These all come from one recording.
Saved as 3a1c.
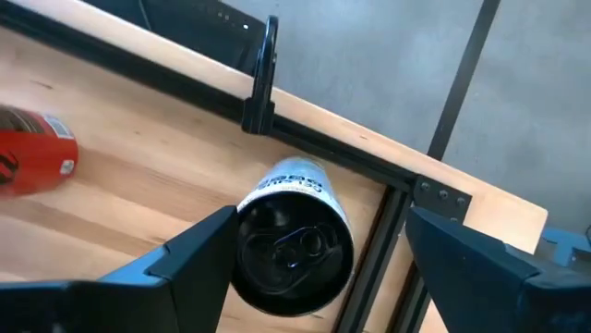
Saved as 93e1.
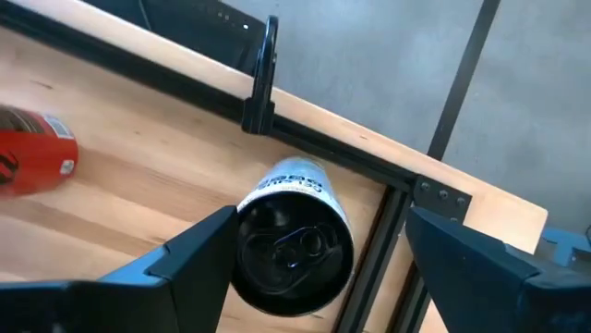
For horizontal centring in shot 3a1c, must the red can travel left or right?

Right.

